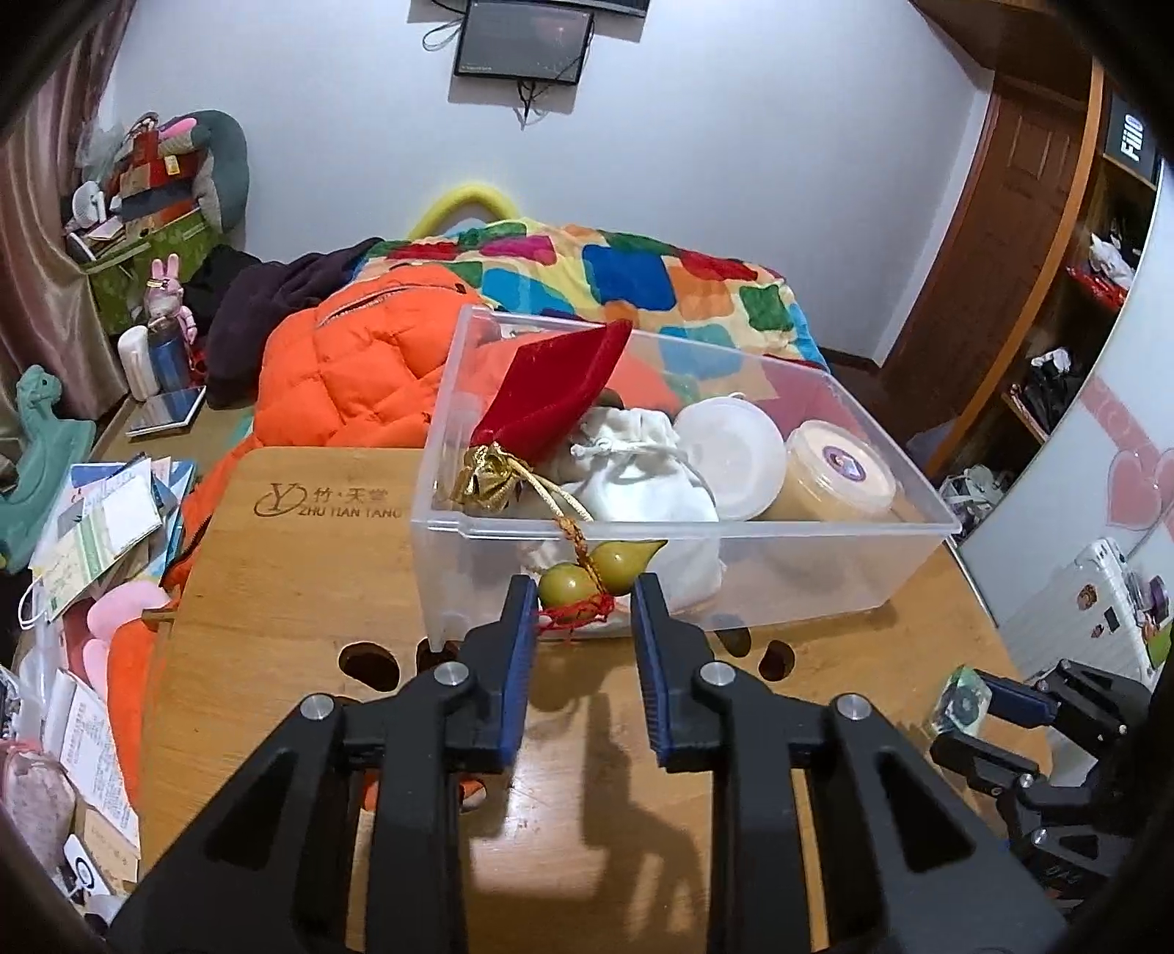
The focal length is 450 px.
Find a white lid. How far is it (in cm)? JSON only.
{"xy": [731, 439], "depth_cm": 22.1}
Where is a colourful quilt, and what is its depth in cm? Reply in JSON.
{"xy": [527, 266], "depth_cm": 70.3}
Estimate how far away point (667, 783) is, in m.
0.138
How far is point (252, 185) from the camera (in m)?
1.018
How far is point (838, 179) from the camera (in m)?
1.379
